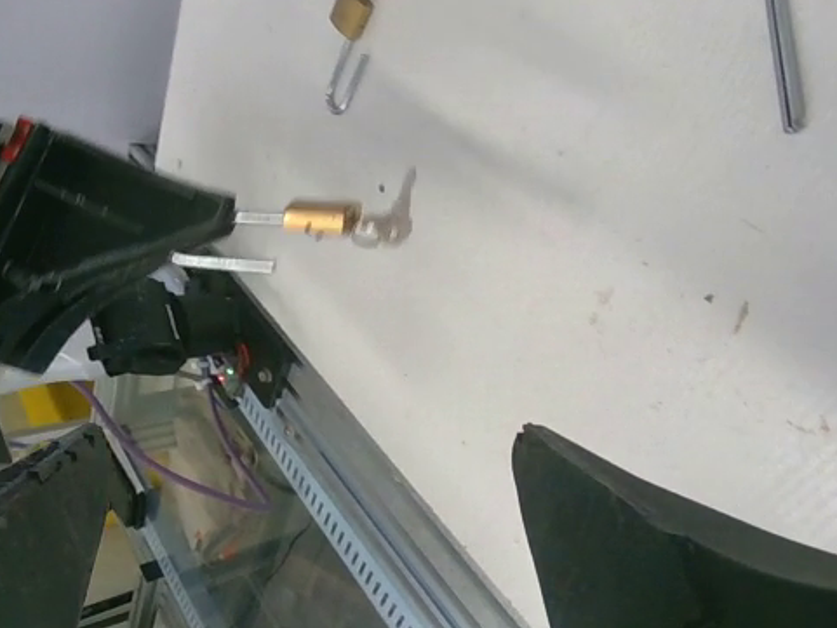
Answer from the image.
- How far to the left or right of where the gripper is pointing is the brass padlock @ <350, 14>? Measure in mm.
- It comes to 21 millimetres right.
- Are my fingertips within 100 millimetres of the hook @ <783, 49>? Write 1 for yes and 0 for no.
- 0
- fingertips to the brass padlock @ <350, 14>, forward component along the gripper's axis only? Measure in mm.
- 400 millimetres ahead.
